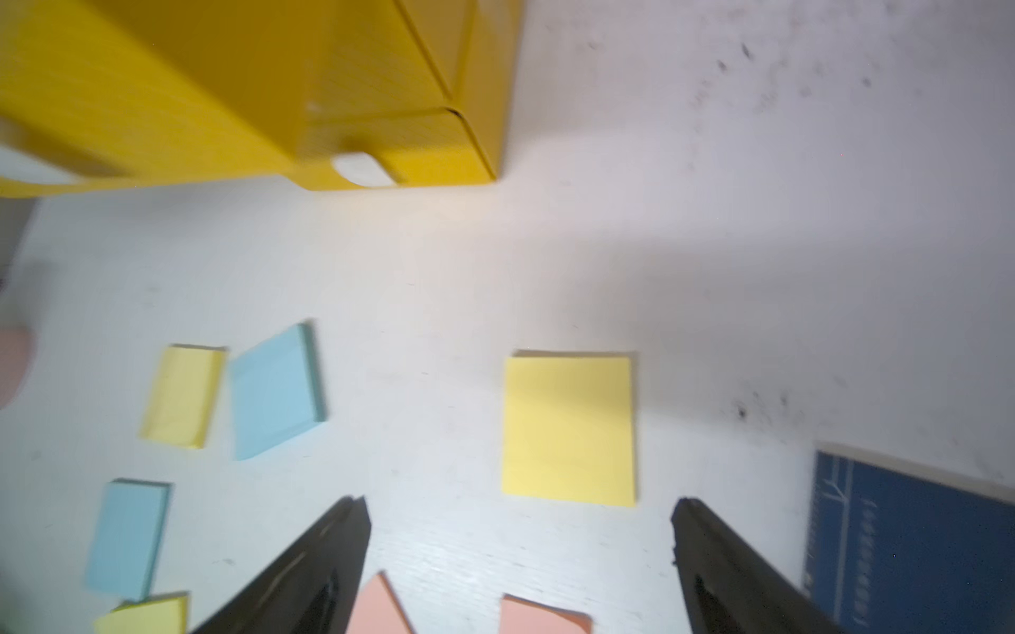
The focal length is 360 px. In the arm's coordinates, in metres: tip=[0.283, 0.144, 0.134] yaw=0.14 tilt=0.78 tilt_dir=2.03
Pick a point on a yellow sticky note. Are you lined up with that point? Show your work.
Yellow sticky note: pixel (569, 426)
Where the gripper would land if lowered straight down: (572, 466)
Offset right in the image ≈ -0.001 m
Offset up in the image ≈ 0.021 m
Image right, in the arm's axes = (cos(yaw), sin(yaw)) = (cos(0.14), sin(0.14)) = (0.990, 0.140)
Image up, in the arm's axes = (-sin(yaw), cos(yaw)) = (-0.140, 0.990)
Move = offset right · image right + offset up · image up = -0.001 · (0.990, 0.140) + 0.021 · (-0.140, 0.990) = (-0.004, 0.021) m
New position = tip + move = (0.283, 0.144) + (-0.004, 0.021) = (0.279, 0.165) m
Distance to move = √((-0.004)² + 0.021²) = 0.021 m
Lined up (within 0.02 m)? 0.021 ≥ 0.02, so no
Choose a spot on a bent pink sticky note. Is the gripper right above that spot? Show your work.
Bent pink sticky note: pixel (371, 606)
Where the gripper would land if lowered straight down: (572, 466)
Offset right in the image ≈ -0.129 m
Offset up in the image ≈ -0.082 m
Image right, in the arm's axes = (cos(yaw), sin(yaw)) = (cos(0.14), sin(0.14)) = (0.990, 0.140)
Image up, in the arm's axes = (-sin(yaw), cos(yaw)) = (-0.140, 0.990)
Move = offset right · image right + offset up · image up = -0.129 · (0.990, 0.140) + (-0.082) · (-0.140, 0.990) = (-0.116, -0.099) m
New position = tip + move = (0.283, 0.144) + (-0.116, -0.099) = (0.167, 0.045) m
Distance to move = √((-0.116)² + (-0.099)²) = 0.153 m
Lined up (within 0.02 m)? 0.153 ≥ 0.02, so no
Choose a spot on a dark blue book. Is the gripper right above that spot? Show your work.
Dark blue book: pixel (911, 542)
Where the gripper would land if lowered straight down: (572, 466)
Offset right in the image ≈ 0.148 m
Offset up in the image ≈ -0.023 m
Image right, in the arm's axes = (cos(yaw), sin(yaw)) = (cos(0.14), sin(0.14)) = (0.990, 0.140)
Image up, in the arm's axes = (-sin(yaw), cos(yaw)) = (-0.140, 0.990)
Move = offset right · image right + offset up · image up = 0.148 · (0.990, 0.140) + (-0.023) · (-0.140, 0.990) = (0.150, -0.002) m
New position = tip + move = (0.283, 0.144) + (0.150, -0.002) = (0.433, 0.142) m
Distance to move = √(0.150² + (-0.002)²) = 0.150 m
Lined up (within 0.02 m)? 0.150 ≥ 0.02, so no
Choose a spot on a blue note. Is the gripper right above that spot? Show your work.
Blue note: pixel (132, 516)
Where the gripper would land if lowered straight down: (572, 466)
Offset right in the image ≈ -0.364 m
Offset up in the image ≈ -0.052 m
Image right, in the arm's axes = (cos(yaw), sin(yaw)) = (cos(0.14), sin(0.14)) = (0.990, 0.140)
Image up, in the arm's axes = (-sin(yaw), cos(yaw)) = (-0.140, 0.990)
Move = offset right · image right + offset up · image up = -0.364 · (0.990, 0.140) + (-0.052) · (-0.140, 0.990) = (-0.353, -0.102) m
New position = tip + move = (0.283, 0.144) + (-0.353, -0.102) = (-0.070, 0.042) m
Distance to move = √((-0.353)² + (-0.102)²) = 0.367 m
Lined up (within 0.02 m)? 0.367 ≥ 0.02, so no
